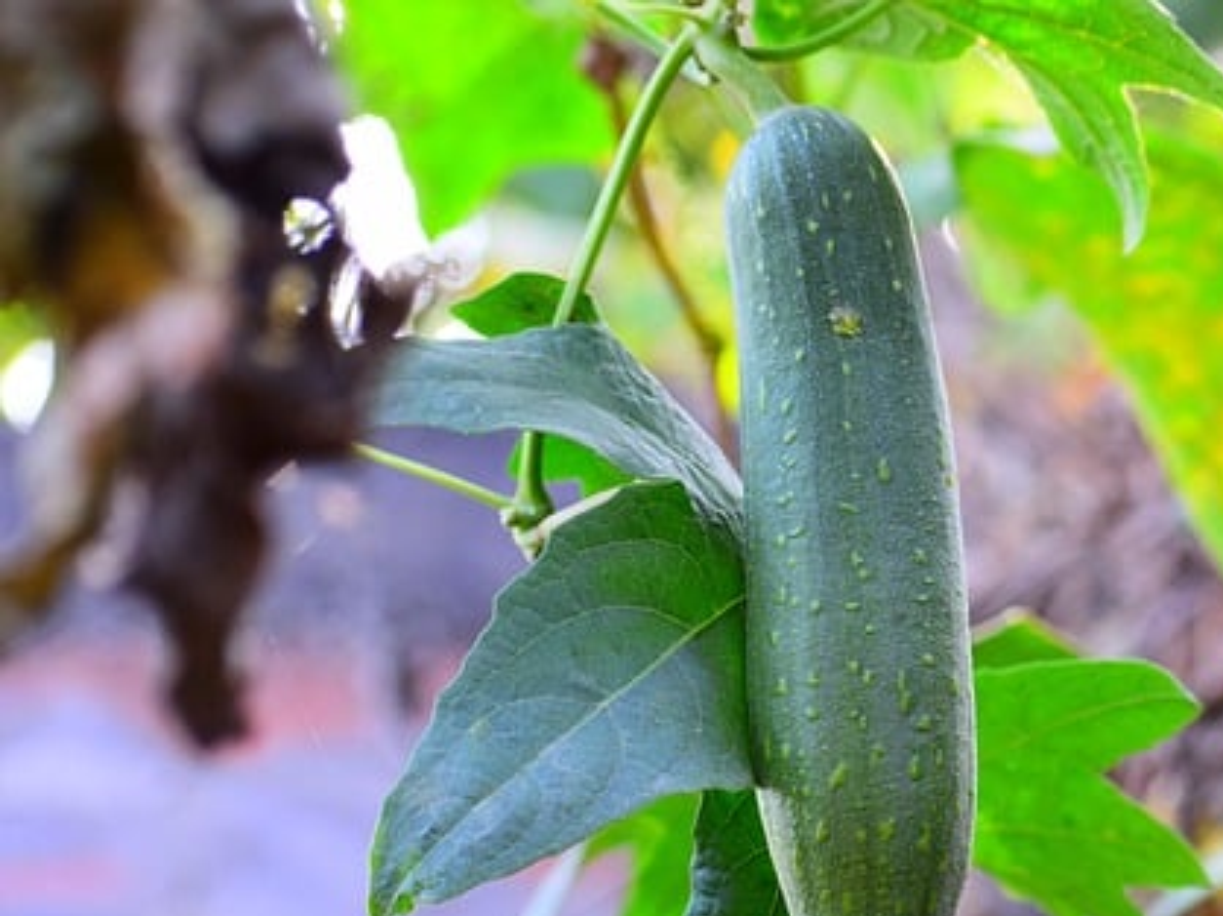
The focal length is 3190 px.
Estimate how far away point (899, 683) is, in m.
0.620
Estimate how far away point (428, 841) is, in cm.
60.4
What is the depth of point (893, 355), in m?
0.653
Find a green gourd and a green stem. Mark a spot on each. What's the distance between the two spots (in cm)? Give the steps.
Green gourd: pixel (849, 575), depth ≈ 62.9 cm
Green stem: pixel (595, 241), depth ≈ 68.4 cm
Gap in the image plane ≈ 9.1 cm
Depth gap = 68.4 − 62.9 = 5.5 cm
Total distance = √(gap in the image plane² + depth gap²) = √(9.1² + 5.5²) = 10.6 cm
